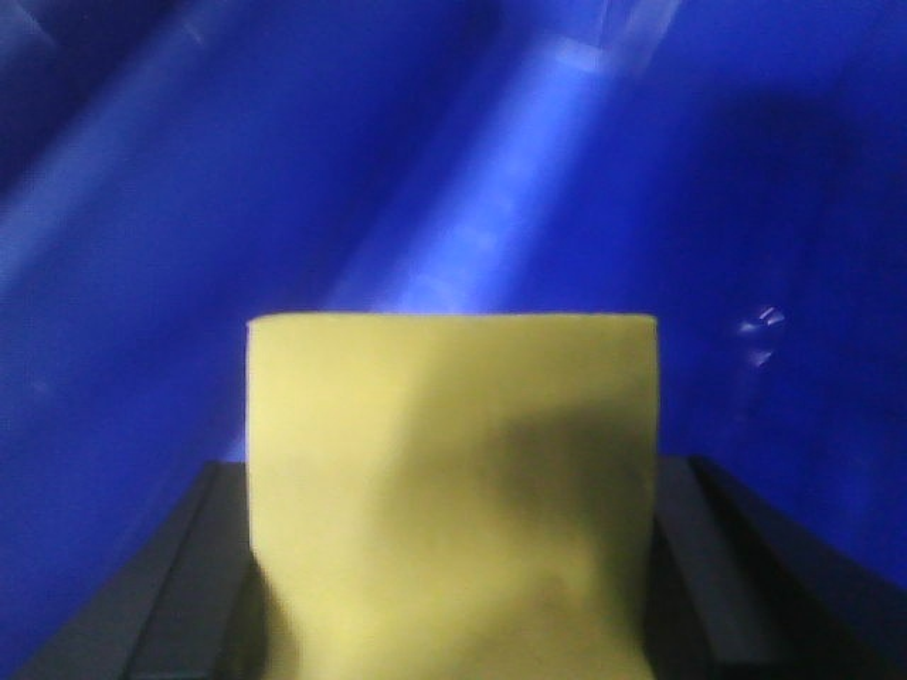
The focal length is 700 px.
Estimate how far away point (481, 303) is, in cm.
36.4
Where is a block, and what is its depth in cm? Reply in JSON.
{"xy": [454, 496], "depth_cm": 8.9}
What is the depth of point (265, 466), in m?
0.09
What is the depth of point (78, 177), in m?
0.23
